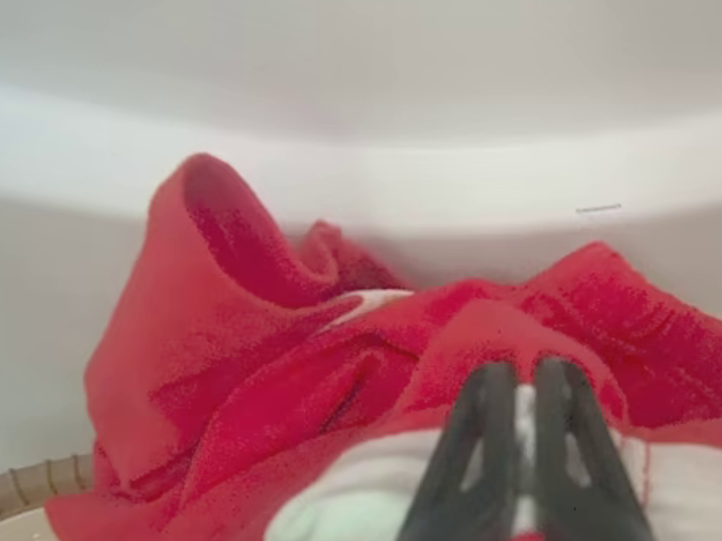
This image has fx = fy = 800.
The camera depth at point x=171, y=10 is 15 cm.
The range from the camera to point x=330, y=205 is 18 cm.
From point x=8, y=51 to point x=17, y=164 it is 3 cm.
Given point x=597, y=95 and point x=134, y=213, the farther one from the lens is point x=134, y=213.
The distance from the camera to point x=126, y=199 is 18 cm.
Looking through the camera, point x=17, y=164 is about 17 cm away.
From where the picture was taken, point x=8, y=51 is about 15 cm away.
